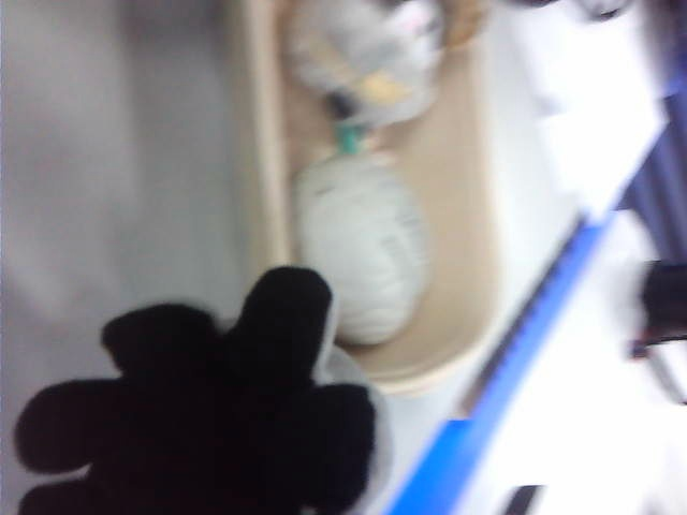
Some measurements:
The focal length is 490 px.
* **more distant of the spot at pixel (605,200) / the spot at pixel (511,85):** spot at pixel (605,200)
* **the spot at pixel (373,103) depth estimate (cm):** 18
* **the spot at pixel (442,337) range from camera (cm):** 20
